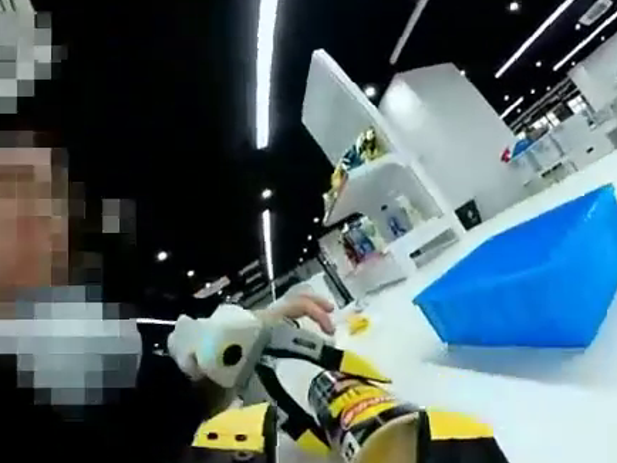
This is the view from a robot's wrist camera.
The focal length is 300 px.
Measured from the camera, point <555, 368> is 14 centimetres away.
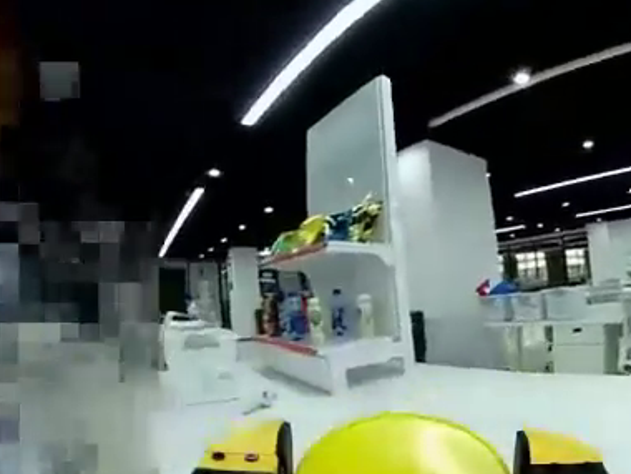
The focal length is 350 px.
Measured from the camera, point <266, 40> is 236 centimetres away.
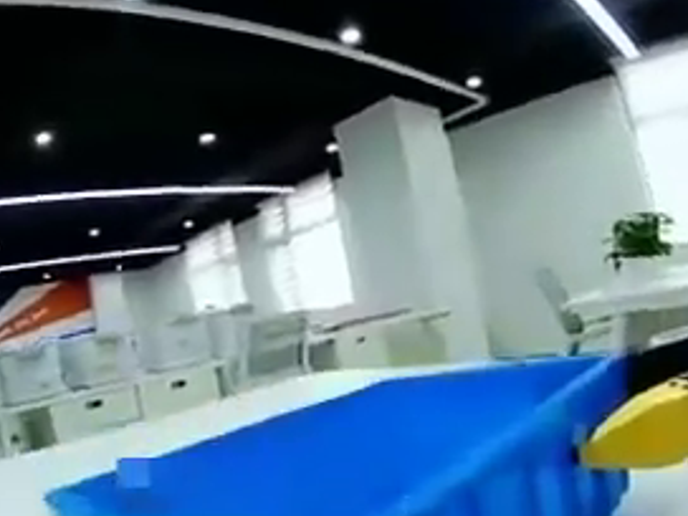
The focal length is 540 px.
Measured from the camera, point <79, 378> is 203 centimetres away.
